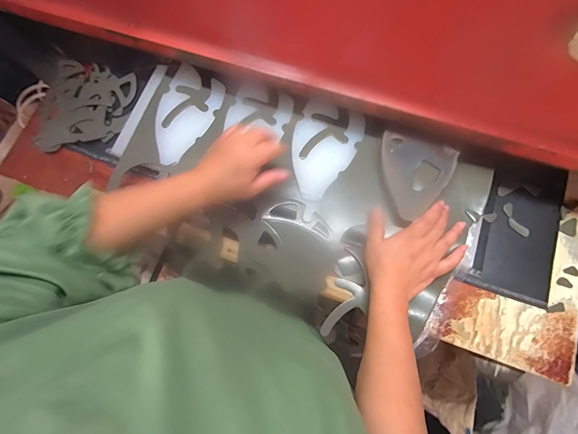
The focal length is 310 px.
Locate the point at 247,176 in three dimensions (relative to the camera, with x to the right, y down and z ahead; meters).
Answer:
(-0.054, -0.052, 0.395)

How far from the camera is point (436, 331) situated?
433 mm

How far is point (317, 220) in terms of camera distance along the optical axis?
1.525 feet

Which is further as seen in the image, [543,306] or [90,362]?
[543,306]

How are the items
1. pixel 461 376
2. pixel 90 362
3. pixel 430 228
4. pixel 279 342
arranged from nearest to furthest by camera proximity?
pixel 90 362
pixel 279 342
pixel 430 228
pixel 461 376

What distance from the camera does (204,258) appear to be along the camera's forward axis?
0.479m

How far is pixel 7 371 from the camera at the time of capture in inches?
7.68

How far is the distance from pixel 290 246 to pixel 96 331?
273 millimetres

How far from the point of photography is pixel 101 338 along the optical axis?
0.785 ft

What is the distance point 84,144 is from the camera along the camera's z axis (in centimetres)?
56.5

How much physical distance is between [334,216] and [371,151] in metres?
0.124

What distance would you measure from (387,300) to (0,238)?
0.429 meters

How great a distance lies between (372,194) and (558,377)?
1.209ft

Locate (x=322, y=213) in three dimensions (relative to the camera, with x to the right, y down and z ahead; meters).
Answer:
(0.051, -0.005, 0.468)

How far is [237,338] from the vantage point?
0.900ft

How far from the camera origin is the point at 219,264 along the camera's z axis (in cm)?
47.8

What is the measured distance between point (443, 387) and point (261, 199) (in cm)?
70.7

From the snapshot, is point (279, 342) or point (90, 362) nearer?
point (90, 362)

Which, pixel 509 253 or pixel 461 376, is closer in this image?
pixel 509 253

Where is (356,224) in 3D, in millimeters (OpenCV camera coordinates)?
(101, 11, 460)

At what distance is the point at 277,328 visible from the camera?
0.319 metres

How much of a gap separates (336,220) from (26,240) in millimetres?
367

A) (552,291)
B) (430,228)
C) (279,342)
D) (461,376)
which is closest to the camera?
(279,342)
